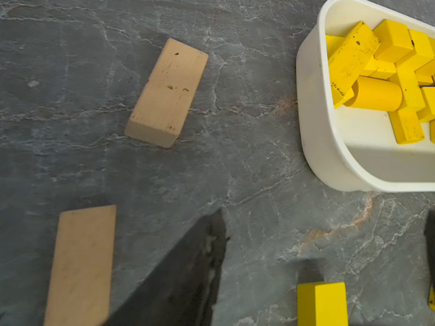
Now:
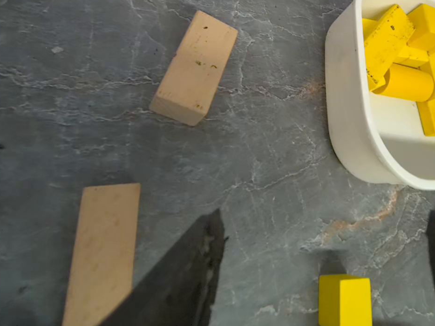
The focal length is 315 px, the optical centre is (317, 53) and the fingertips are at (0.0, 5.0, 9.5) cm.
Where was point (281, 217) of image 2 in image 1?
[257, 230]
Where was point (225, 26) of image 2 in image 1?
[195, 51]
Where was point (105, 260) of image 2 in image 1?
[83, 281]
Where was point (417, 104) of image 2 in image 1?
[388, 114]
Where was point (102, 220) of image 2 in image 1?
[79, 242]
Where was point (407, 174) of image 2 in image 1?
[377, 180]
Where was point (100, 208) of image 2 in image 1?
[77, 231]
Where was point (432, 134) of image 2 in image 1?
[404, 142]
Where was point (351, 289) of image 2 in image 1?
[326, 294]
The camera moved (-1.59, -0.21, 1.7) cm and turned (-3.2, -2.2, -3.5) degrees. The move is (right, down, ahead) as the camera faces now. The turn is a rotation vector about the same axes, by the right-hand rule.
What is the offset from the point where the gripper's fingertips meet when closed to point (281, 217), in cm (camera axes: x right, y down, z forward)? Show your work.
In image 1: (257, 230)
Lens distortion: small
Without the rotation = (257, 230) rotated by (3.2, 2.2, 3.5) degrees = (261, 203)
Parallax in x = 261 - 281 = -20 px
Pixels from centre = 261 - 317 = -56 px
Depth = (focal length * move right - pixels from centre * move ahead) / parallax = (315 * (-1.59) - (-56) * 1.7) / (-20) = (-500.85 - (-95.2)) / (-20) = -405.65 / (-20) = 20.3 cm
Right of the camera ~ -2.3 cm
Down from the camera ~ 9.9 cm
Offset = (right, down, depth) - fingertips = (-2.3, 9.9, 20.3) - (0.0, 5.0, 9.5) = (-2.3, 4.9, 10.8) cm
Between the fingers? no
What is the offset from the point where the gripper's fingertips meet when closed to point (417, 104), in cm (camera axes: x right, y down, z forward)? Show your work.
In image 1: (388, 114)
Lens distortion: small
Without the rotation = (388, 114) rotated by (3.2, 2.2, 3.5) degrees = (397, 101)
Parallax in x = 397 - 417 = -20 px
Pixels from centre = 397 - 317 = 80 px
Depth = (focal length * move right - pixels from centre * move ahead) / parallax = (315 * (-1.59) - 80 * 1.7) / (-20) = (-500.85 - 136) / (-20) = -636.85 / (-20) = 31.8 cm
Right of the camera ~ 10.1 cm
Down from the camera ~ 4.8 cm
Offset = (right, down, depth) - fingertips = (10.1, 4.8, 31.8) - (0.0, 5.0, 9.5) = (10.1, -0.2, 22.3) cm
Between the fingers? no
